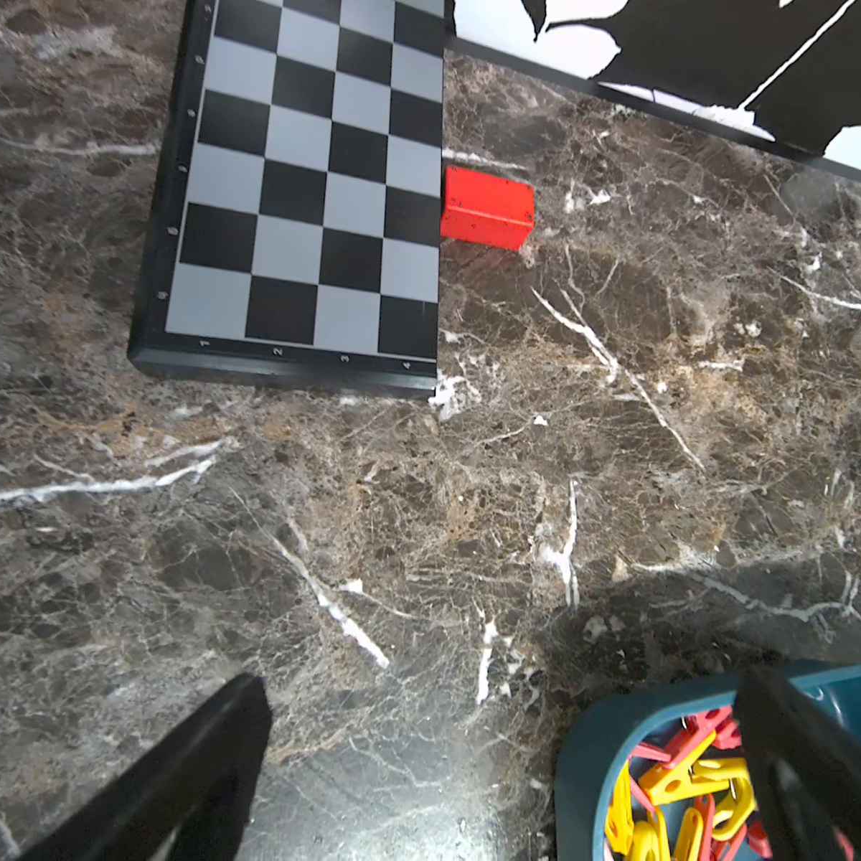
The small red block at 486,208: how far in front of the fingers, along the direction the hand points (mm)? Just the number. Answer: 257
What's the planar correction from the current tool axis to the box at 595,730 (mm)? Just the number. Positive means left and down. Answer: [-50, 156]
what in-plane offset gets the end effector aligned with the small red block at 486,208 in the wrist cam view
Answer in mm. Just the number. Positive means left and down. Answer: [6, -62]
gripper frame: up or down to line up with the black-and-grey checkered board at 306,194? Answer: up
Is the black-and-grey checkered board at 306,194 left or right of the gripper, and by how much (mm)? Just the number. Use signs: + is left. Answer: 102
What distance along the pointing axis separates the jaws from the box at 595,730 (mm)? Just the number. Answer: 90
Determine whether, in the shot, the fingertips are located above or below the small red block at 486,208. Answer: below
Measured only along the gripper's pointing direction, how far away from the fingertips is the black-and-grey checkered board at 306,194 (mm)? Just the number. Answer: 220
